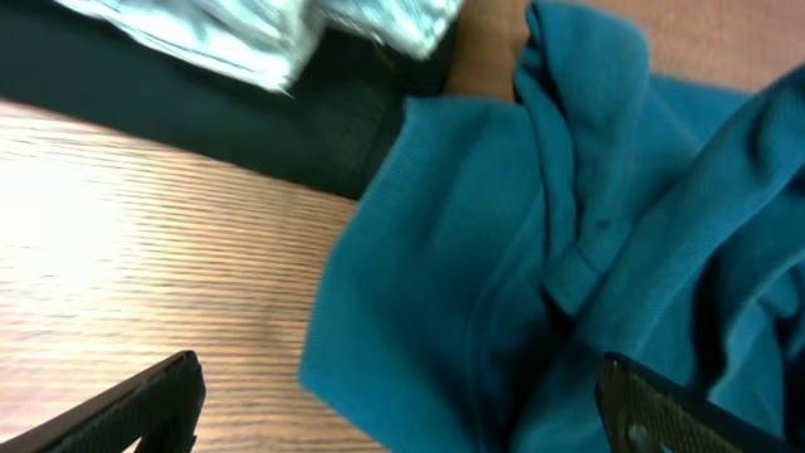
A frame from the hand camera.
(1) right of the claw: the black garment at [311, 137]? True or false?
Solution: false
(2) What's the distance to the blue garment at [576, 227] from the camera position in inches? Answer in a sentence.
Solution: The depth is 6.0 inches.
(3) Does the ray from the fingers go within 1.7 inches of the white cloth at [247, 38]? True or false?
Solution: false
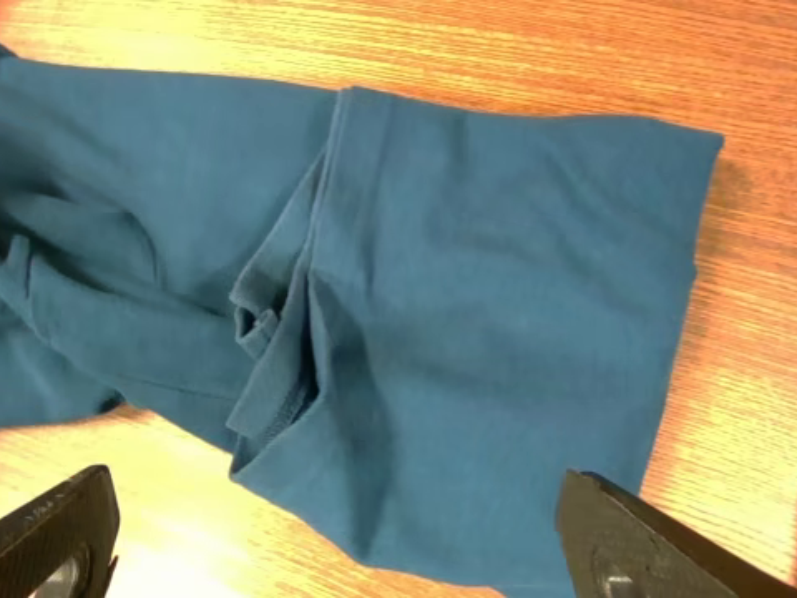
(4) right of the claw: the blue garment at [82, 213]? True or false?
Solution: false
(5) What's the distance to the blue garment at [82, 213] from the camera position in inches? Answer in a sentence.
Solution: The depth is 12.1 inches.
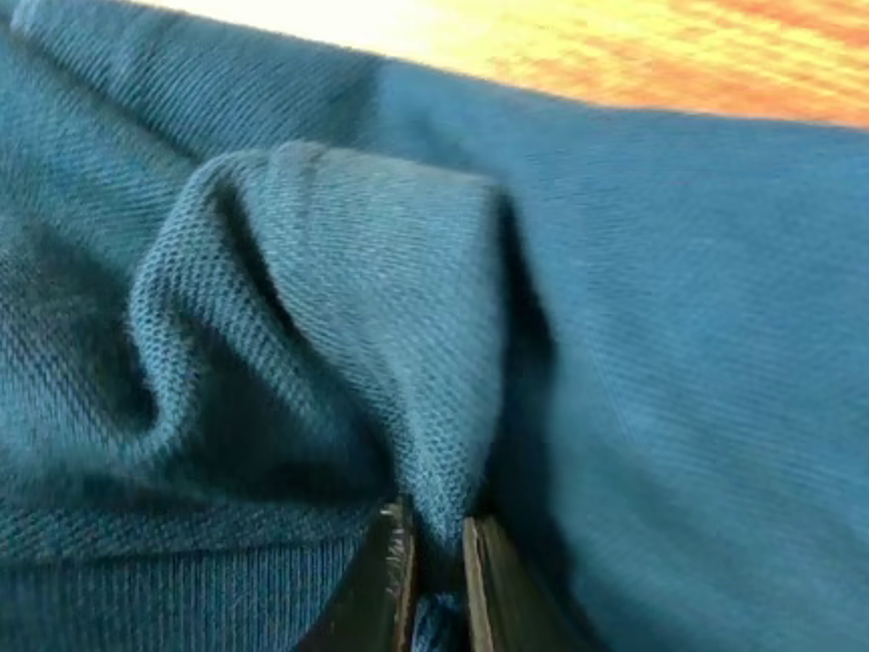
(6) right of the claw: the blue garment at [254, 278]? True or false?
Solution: false
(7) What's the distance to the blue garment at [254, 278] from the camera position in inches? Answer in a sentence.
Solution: The depth is 4.3 inches.
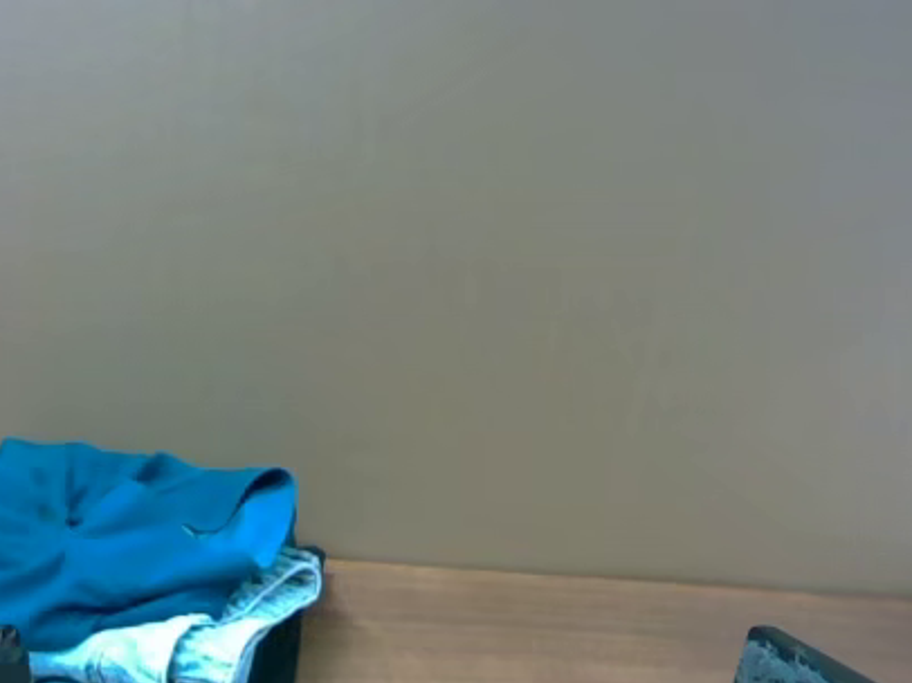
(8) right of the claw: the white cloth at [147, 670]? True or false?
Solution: false
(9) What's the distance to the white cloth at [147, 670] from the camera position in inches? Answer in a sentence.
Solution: The depth is 15.2 inches.
